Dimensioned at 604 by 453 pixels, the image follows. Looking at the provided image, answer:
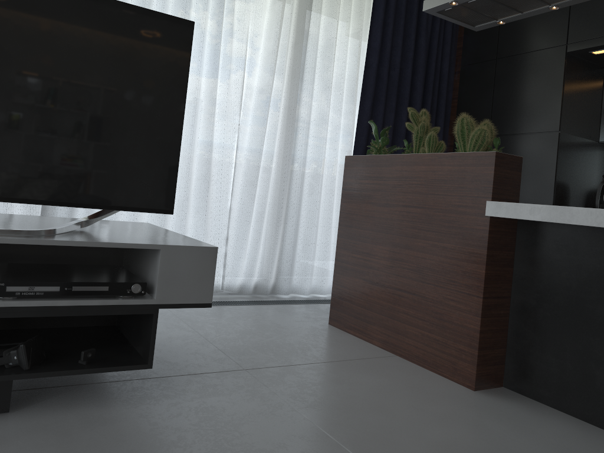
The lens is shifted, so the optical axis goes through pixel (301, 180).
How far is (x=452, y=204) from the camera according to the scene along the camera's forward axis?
2.28 m

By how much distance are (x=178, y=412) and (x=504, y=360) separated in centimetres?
134

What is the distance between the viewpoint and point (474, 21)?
2.99 m

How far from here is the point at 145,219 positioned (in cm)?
317

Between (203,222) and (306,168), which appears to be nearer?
(203,222)

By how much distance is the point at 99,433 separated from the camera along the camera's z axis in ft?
4.65

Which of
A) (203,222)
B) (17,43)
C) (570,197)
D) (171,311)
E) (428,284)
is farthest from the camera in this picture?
(570,197)

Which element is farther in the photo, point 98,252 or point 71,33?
point 98,252

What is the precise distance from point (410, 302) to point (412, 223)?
1.20 feet

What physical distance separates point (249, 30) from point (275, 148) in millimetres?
801

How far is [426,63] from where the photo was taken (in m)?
4.18

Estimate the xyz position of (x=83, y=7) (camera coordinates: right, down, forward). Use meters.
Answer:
(-0.71, -0.56, 1.69)

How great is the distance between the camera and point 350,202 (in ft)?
9.54

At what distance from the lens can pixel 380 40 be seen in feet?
12.9

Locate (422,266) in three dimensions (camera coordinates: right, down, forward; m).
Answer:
(0.55, 0.40, 2.39)

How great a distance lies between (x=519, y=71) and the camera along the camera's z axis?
3845 millimetres

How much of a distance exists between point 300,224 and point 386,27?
1.65m

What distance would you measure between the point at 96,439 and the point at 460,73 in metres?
3.82

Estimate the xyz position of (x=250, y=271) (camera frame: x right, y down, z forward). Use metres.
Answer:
(-0.34, 0.61, 3.49)

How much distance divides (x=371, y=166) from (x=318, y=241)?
1183mm

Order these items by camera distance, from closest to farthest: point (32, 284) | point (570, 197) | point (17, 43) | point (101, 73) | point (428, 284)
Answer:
point (32, 284)
point (17, 43)
point (101, 73)
point (428, 284)
point (570, 197)

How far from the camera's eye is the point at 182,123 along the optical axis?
1875mm

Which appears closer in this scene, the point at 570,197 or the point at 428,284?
the point at 428,284
